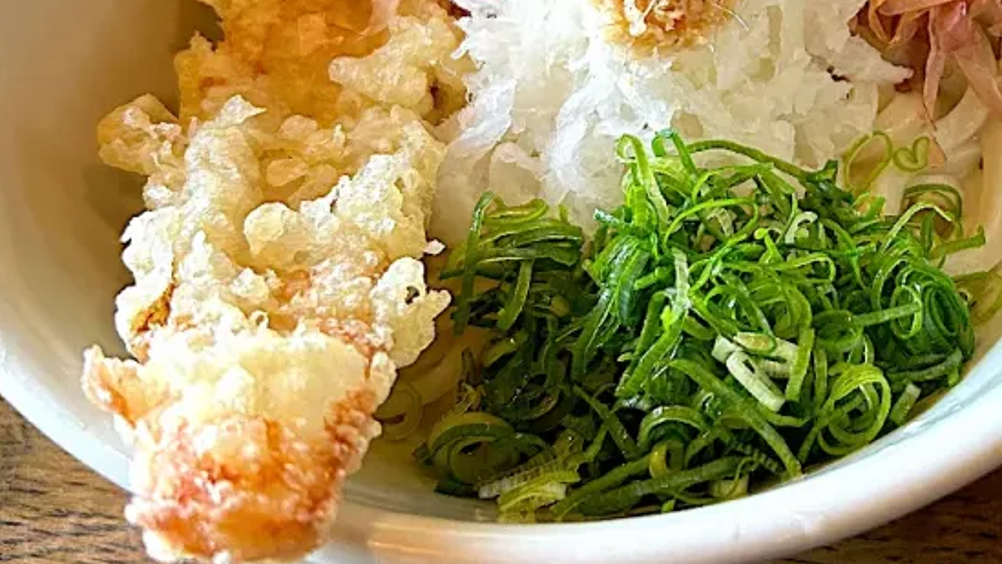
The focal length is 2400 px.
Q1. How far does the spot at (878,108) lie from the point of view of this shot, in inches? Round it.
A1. 16 inches

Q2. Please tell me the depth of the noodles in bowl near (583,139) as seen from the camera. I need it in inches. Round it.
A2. 15 inches

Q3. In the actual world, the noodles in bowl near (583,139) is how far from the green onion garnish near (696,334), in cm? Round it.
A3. 4 centimetres

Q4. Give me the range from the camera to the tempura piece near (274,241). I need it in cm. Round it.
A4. 36 centimetres

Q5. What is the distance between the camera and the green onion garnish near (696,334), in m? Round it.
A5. 0.36 metres

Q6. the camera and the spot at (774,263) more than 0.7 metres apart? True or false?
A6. false

